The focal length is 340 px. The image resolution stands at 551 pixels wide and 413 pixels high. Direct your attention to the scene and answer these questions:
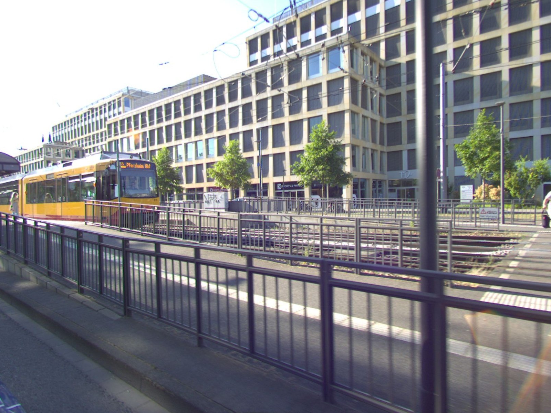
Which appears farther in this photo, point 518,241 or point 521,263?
point 518,241

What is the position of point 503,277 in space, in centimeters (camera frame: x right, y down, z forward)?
(364, 110, 568)

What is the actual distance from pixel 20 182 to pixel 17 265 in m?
20.2

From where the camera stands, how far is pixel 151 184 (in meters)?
17.0

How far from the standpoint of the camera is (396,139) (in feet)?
153

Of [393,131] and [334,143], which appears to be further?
[393,131]

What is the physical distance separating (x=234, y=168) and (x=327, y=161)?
11.8 metres

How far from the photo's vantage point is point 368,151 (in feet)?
141

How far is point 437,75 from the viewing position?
207cm

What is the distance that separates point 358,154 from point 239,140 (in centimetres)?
1733

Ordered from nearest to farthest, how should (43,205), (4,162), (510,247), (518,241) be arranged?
(510,247) → (518,241) → (4,162) → (43,205)

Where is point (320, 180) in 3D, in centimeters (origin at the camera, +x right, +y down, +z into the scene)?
(442, -256, 3440)

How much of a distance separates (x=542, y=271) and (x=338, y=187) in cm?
2916

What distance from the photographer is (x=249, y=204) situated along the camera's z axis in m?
19.2

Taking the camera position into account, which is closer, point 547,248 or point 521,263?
point 521,263

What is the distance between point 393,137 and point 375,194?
7755 millimetres

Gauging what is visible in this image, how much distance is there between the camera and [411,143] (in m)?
45.4

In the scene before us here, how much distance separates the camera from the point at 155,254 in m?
7.76

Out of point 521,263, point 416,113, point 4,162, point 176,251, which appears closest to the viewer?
point 416,113

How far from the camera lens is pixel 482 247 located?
10135 mm

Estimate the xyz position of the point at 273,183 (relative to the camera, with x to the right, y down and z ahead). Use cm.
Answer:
(-23, -298, 4532)

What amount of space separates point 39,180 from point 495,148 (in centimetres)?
2997

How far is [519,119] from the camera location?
38487 millimetres
